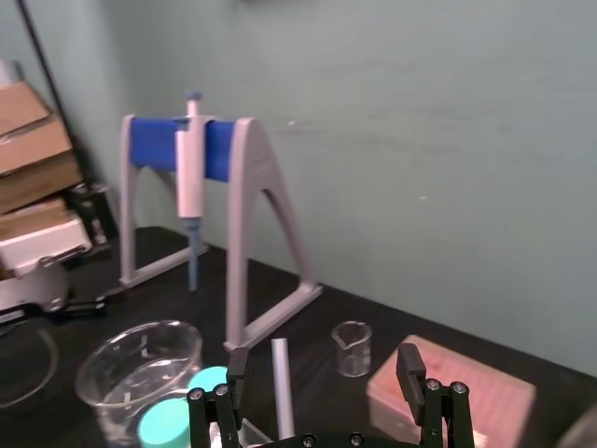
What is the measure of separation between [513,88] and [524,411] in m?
0.451

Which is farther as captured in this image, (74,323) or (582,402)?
(74,323)

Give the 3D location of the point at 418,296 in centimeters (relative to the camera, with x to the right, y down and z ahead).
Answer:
(25.4, 14.5, 80.3)

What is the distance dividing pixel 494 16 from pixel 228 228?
86.9cm

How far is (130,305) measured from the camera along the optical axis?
57.5cm

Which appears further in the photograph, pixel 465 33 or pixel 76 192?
pixel 76 192

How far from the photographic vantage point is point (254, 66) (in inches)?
32.88

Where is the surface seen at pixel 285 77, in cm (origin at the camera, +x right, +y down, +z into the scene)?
(-3.5, -33.0, 79.0)

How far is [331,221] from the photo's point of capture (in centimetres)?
87.8

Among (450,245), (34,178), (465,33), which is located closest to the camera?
(465,33)

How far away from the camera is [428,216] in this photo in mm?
708

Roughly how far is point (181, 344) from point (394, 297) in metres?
0.606

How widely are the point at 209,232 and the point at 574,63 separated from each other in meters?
1.037

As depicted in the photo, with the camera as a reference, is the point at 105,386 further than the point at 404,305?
No

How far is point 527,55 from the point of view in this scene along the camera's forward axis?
1.677 feet

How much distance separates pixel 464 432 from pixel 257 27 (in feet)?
2.743

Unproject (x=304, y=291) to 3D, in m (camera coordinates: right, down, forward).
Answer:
(0.003, 0.090, 0.539)

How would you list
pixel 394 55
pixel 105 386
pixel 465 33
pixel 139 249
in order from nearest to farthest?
1. pixel 105 386
2. pixel 465 33
3. pixel 394 55
4. pixel 139 249

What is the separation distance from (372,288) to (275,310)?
1.408 ft

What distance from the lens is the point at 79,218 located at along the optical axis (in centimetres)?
169.1

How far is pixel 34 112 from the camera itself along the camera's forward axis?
1500 millimetres

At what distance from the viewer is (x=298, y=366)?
431 mm

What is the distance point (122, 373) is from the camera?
0.325 metres
